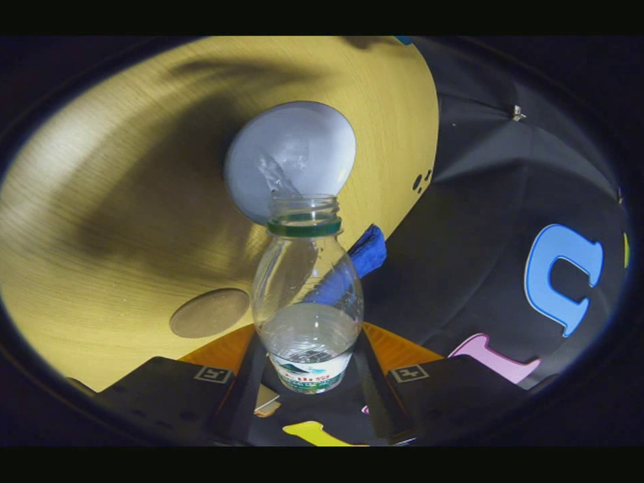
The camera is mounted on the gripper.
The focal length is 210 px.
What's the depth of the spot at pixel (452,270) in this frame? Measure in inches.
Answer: 17.0 inches
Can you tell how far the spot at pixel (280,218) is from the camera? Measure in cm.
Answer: 9.2 centimeters
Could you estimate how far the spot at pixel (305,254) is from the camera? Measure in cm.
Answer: 9.4 centimeters
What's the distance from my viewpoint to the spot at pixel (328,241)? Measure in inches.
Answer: 3.9 inches
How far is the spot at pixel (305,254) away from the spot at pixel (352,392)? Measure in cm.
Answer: 48.5 centimeters
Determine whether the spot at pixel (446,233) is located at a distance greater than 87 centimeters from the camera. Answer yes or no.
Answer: no
